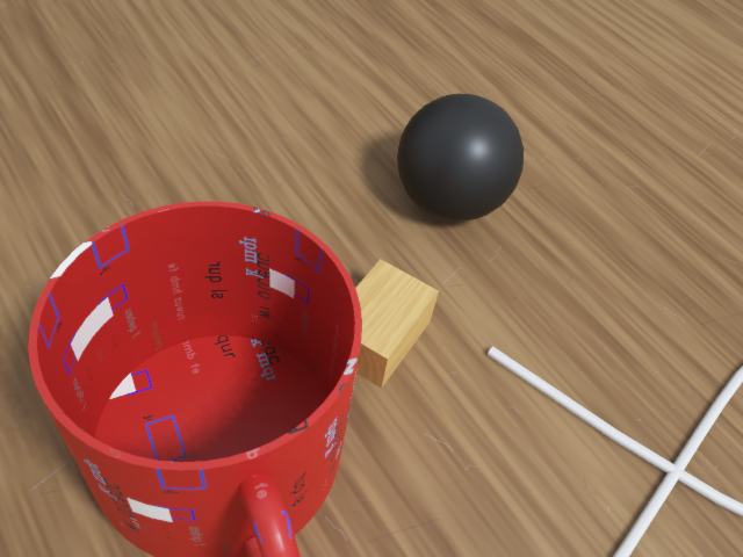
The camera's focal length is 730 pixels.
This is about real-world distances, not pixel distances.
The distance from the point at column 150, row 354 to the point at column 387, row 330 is 3.7 inches.
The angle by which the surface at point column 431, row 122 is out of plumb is 52 deg.
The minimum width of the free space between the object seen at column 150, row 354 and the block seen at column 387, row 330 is 0.4 inches.
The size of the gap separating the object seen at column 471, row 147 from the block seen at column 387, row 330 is 1.6 inches.
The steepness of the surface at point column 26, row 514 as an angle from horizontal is 0 deg.
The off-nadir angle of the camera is 39 deg.
